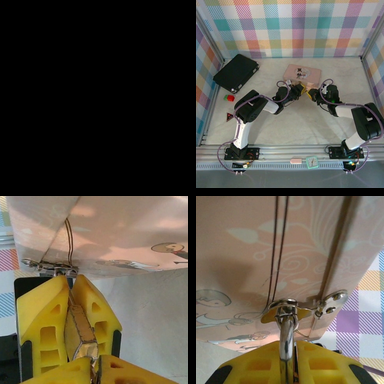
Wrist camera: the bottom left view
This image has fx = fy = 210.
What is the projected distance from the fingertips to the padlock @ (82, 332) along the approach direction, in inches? 0.4 inches
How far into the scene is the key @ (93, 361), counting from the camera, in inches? 3.5 inches
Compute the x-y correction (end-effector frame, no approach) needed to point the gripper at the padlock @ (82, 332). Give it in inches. left: 0.2 inches, up: 0.5 inches
